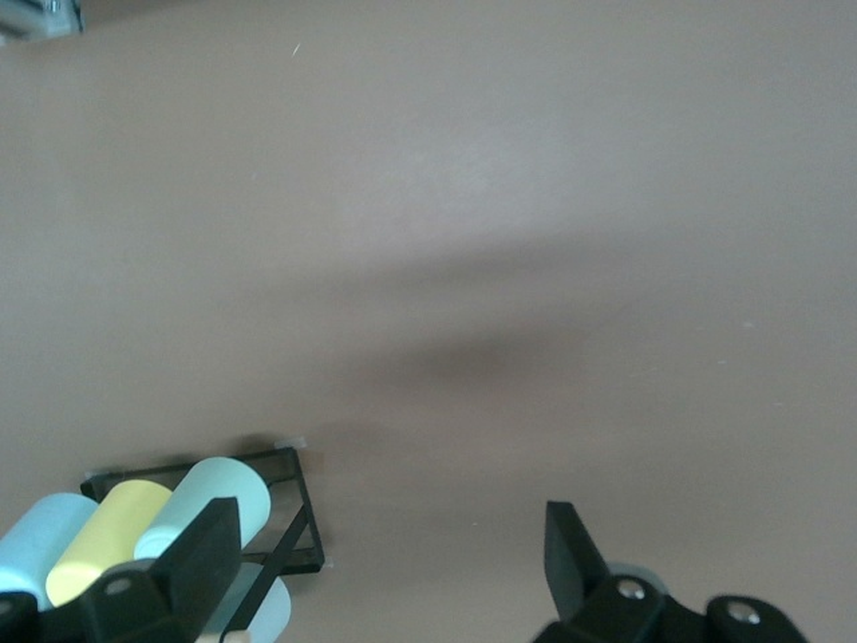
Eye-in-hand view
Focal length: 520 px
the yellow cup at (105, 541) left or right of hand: left
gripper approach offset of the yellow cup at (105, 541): 0.199 metres
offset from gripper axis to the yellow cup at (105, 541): 0.225 metres left and 0.123 metres down
